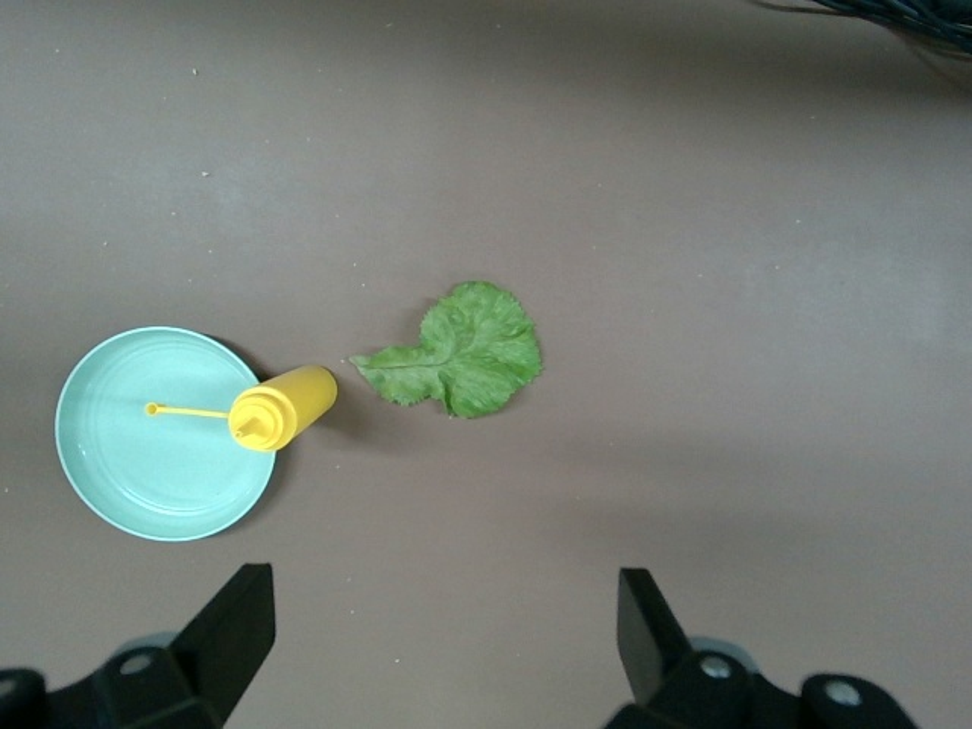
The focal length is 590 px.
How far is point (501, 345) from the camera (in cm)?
54.4
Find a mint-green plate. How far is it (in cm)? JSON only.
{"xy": [163, 477], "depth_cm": 55.6}
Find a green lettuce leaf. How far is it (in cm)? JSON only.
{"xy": [477, 353], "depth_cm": 54.4}
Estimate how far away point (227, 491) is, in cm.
55.6
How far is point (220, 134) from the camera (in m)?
0.529
